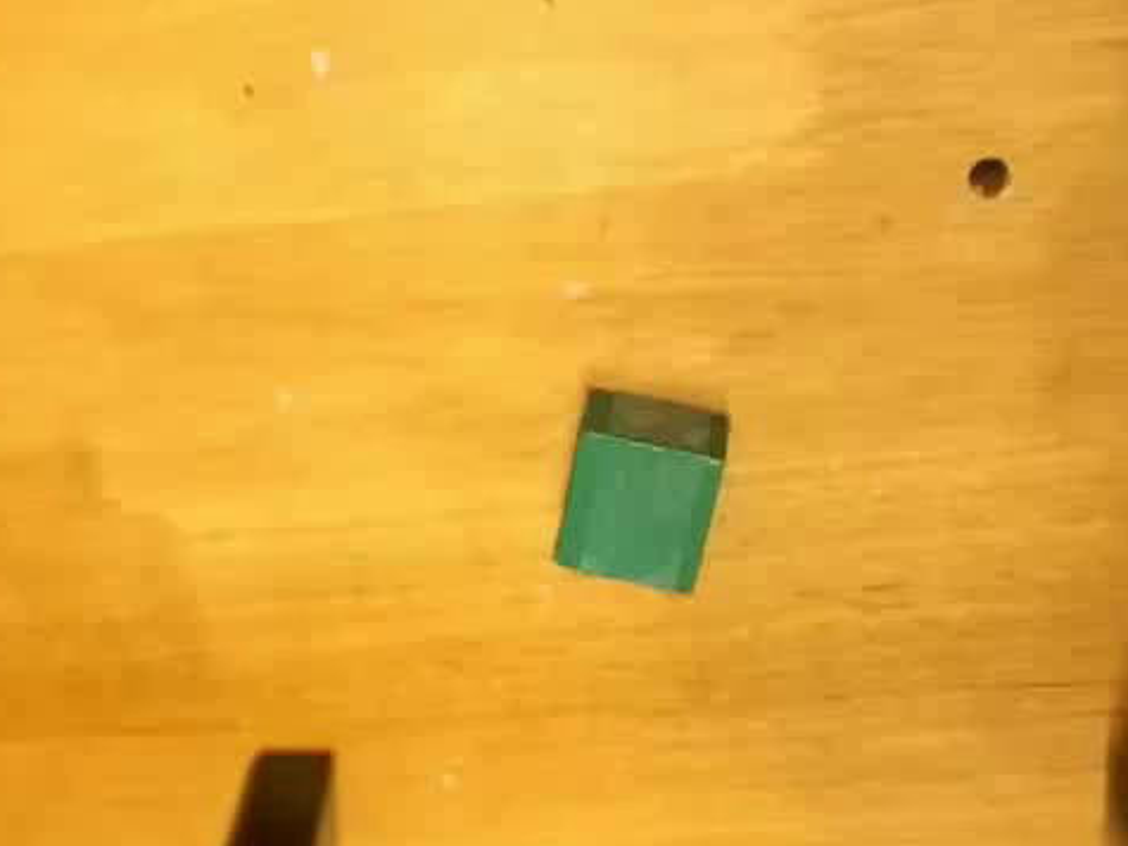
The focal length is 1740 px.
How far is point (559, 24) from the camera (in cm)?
40.6
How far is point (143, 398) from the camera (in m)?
0.475
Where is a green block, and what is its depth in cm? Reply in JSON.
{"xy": [644, 485], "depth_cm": 43.4}
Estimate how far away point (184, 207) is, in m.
0.444
